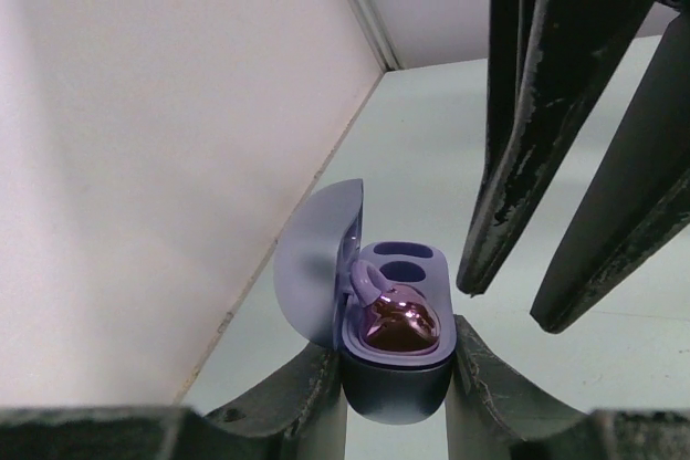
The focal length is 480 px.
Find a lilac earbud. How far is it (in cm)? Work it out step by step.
Pixel: (399, 328)
Endpoints: (356, 297), (437, 343)
Apparent size = sqrt((437 - 356)^2 + (343 - 297)^2) = 93 px
True size ≈ 2.2 cm
Distance = focal length * true size / apparent size = 480 * 2.2 / 93 = 11.4 cm
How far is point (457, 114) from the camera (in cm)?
70.6
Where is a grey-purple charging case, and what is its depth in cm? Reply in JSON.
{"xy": [386, 395], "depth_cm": 8.5}
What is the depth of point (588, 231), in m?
0.096
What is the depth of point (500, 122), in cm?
11.1
